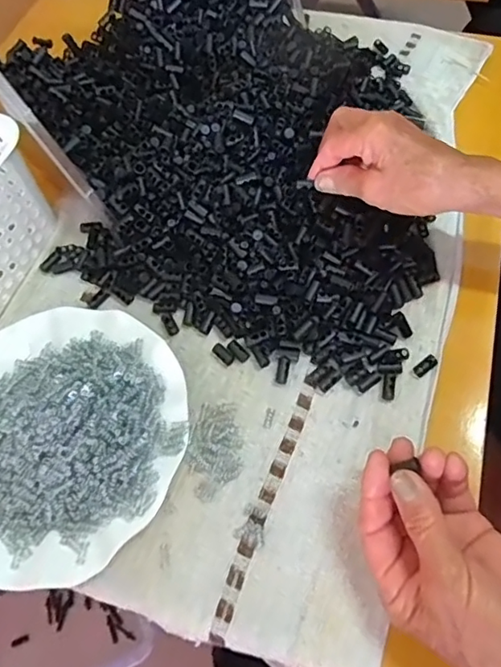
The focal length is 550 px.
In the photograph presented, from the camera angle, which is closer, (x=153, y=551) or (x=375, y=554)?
(x=375, y=554)

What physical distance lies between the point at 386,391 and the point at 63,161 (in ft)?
0.955

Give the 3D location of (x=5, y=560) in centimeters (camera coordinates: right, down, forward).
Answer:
(-15.3, 13.9, 39.8)

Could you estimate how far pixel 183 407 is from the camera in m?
0.413

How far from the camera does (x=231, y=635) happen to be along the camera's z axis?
377 millimetres

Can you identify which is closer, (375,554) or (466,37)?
(375,554)

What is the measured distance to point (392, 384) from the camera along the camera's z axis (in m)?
0.412

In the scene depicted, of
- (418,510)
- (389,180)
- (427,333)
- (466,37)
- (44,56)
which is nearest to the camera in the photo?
(418,510)

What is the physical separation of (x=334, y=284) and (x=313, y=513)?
0.541ft

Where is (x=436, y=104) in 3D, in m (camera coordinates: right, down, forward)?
(0.188, -0.232, 0.508)

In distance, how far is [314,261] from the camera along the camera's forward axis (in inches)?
17.18

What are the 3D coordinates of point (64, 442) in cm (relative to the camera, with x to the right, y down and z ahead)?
(-12.0, 6.7, 39.4)

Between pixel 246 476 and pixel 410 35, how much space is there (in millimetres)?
485

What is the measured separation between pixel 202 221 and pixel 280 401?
0.164m

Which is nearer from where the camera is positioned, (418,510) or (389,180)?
(418,510)

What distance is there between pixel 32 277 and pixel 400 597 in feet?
1.225

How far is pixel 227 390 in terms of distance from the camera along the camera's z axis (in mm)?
434

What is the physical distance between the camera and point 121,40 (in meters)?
0.522

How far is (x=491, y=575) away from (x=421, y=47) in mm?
503

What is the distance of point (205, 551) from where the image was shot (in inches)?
15.41

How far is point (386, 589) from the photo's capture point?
1.107ft

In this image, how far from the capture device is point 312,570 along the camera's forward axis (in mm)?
380

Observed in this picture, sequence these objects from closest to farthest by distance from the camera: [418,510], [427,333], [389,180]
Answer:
[418,510] < [389,180] < [427,333]
